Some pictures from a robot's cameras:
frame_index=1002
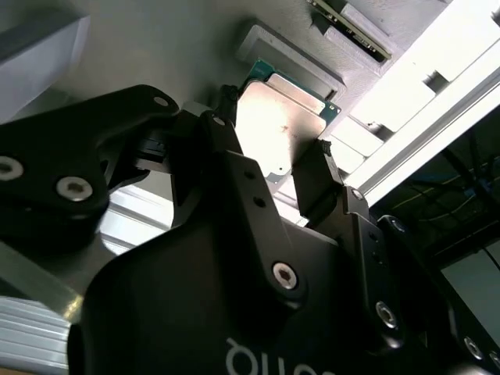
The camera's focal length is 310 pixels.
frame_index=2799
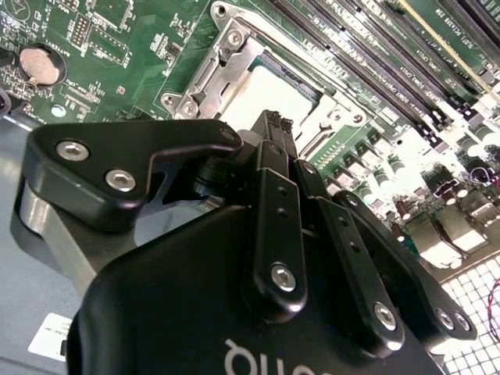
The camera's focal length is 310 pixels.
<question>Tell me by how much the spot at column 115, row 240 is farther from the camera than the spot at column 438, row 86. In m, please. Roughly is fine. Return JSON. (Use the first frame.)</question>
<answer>{"answer_m": 0.09}</answer>
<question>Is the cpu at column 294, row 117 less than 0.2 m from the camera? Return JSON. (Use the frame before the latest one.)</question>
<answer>{"answer": true}</answer>
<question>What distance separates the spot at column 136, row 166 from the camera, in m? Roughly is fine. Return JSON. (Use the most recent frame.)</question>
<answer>{"answer_m": 0.08}</answer>
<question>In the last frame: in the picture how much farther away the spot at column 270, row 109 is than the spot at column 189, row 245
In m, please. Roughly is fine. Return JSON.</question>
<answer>{"answer_m": 0.10}</answer>
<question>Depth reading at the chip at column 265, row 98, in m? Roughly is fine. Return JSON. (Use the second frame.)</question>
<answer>{"answer_m": 0.17}</answer>
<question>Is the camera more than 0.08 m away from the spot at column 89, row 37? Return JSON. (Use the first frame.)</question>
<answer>{"answer": true}</answer>
